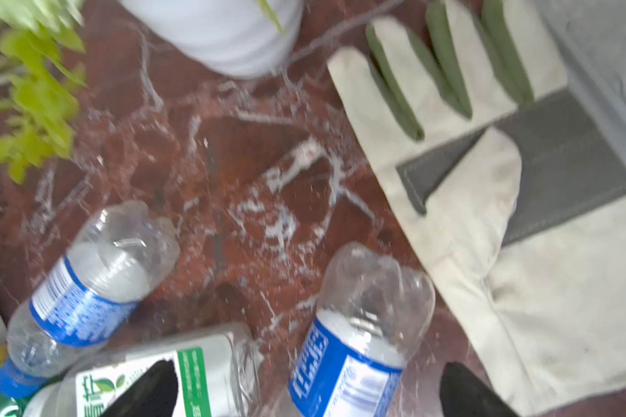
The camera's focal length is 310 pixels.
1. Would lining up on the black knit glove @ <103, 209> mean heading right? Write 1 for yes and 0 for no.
The camera can't see the black knit glove from here.
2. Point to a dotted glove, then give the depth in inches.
I can't see the dotted glove here.
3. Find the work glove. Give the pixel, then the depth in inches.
<566, 302>, 7.4 inches
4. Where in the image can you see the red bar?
No red bar in view, so I can't say.
